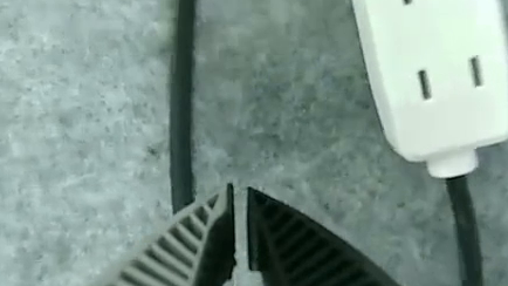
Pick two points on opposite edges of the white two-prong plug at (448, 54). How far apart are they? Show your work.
Actual size ≈ 3.2 cm
Opposite edges: (367, 72), (507, 42)
Size in the image = √((507 − 367)² + (72 − 42)²) = 143 px
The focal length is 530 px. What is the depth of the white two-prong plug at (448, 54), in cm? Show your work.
Distance = focal length × actual size / size in the image = 530 × 3.2 / 143 = 11.9 cm
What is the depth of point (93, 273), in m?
0.14
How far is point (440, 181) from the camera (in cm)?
14.3
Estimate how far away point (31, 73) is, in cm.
13.8
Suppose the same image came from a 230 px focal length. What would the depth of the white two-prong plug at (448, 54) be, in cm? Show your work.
Distance = focal length × actual size / size in the image = 230 × 3.2 / 143 = 5.1 cm
